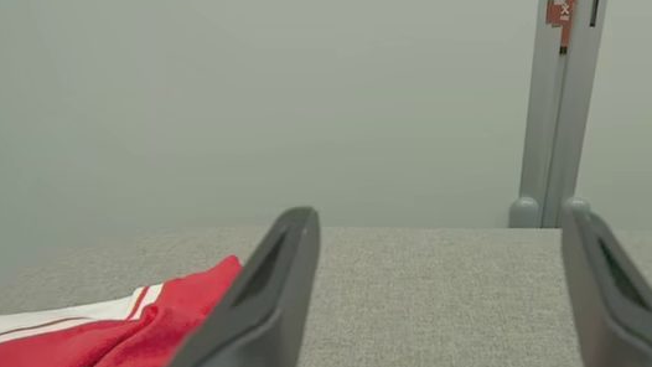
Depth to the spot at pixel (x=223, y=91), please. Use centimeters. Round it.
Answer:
74 centimeters
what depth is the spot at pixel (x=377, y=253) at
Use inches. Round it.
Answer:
17 inches
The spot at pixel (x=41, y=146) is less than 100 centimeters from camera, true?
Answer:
Yes
